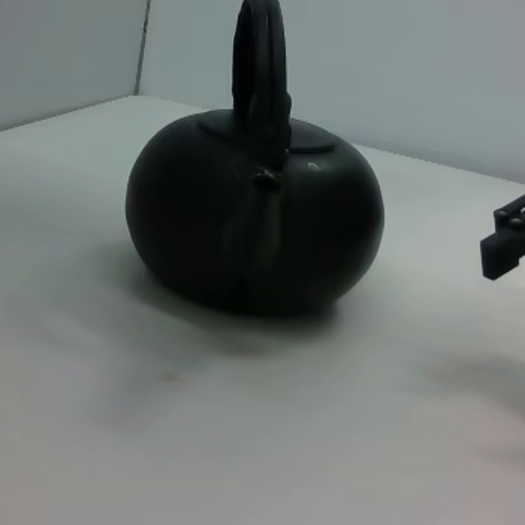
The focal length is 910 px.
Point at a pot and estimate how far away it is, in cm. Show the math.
Location: (258, 216)
Edges: (184, 117), (377, 247)
Span in pixels = √((377 - 184)² + (247 - 117)²) = 233 px
True span ≈ 11.7 cm
Depth = focal length · true span / span in pixels = 910 · 11.7 / 233 = 45.7 cm
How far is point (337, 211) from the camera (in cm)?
43.2
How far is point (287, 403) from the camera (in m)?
0.382
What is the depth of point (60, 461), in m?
0.325
